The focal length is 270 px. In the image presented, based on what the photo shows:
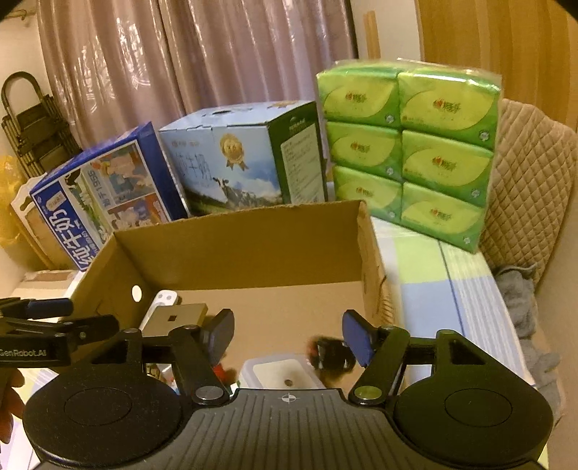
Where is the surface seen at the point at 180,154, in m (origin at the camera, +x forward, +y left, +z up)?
(0.433, 0.191, 0.170)

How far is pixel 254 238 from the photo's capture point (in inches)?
12.28

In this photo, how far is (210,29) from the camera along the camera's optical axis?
36.32 inches

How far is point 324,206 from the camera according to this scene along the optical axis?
0.905 ft

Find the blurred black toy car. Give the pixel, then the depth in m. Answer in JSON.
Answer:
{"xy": [331, 356], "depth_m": 0.284}

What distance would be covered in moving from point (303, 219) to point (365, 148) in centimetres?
17.6

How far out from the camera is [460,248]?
0.36m

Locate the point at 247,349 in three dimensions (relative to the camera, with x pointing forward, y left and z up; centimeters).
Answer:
(30.8, 4.9, -11.9)

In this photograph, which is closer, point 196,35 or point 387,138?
point 387,138

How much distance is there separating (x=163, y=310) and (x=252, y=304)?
0.12 meters

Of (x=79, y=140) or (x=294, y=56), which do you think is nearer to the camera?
(x=294, y=56)

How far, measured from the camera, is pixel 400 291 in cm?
33.0

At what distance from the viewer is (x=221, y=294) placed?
1.241 feet

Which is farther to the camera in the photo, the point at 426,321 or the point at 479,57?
the point at 479,57

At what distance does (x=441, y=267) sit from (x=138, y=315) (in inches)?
17.79

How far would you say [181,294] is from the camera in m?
0.39

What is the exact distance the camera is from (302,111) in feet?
1.13

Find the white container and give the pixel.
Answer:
(278, 374)

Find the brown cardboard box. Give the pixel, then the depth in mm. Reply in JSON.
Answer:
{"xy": [246, 250], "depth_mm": 326}

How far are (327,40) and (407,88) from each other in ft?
3.41
